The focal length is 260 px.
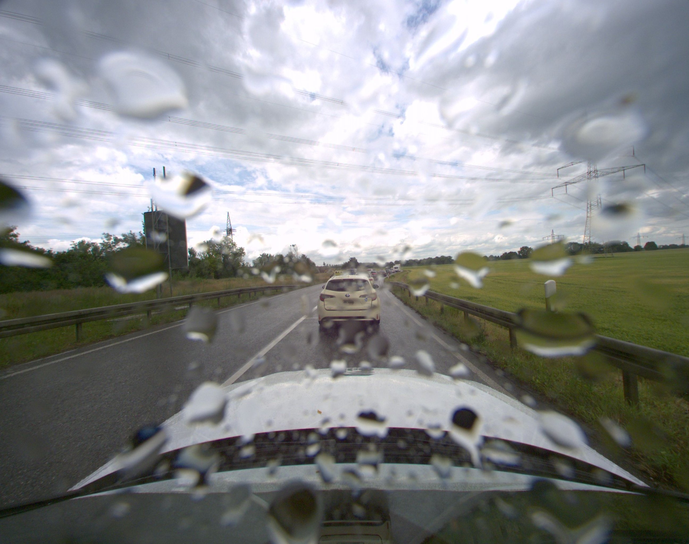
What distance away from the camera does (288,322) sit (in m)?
7.93

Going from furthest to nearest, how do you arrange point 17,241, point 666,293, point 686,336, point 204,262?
point 204,262
point 666,293
point 17,241
point 686,336

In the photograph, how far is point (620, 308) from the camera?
12.9m

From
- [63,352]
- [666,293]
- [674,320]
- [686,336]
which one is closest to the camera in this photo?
[63,352]

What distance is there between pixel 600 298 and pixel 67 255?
6280cm

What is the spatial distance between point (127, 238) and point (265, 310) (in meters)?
52.5

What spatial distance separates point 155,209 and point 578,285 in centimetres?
3140

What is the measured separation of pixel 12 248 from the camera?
35.2ft

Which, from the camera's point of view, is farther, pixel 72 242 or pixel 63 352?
pixel 72 242

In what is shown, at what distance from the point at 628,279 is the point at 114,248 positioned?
79.0 meters

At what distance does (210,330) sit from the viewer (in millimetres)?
6932

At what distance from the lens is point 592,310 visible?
13.0m

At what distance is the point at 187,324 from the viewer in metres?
7.87

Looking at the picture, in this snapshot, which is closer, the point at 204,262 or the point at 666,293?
the point at 666,293

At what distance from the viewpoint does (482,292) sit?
878 inches

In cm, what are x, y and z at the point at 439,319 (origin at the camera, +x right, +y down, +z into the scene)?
(264, 140, 755)

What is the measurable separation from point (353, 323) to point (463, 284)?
1077 inches

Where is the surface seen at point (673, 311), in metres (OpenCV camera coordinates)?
(14.54, 1.84, 11.56)

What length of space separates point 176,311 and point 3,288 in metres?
31.6

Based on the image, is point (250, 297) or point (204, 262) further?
point (204, 262)

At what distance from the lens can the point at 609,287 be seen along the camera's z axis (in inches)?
818

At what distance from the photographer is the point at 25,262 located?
11.3 metres

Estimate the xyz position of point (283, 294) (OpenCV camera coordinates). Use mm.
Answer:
(-4608, 1683, 18135)
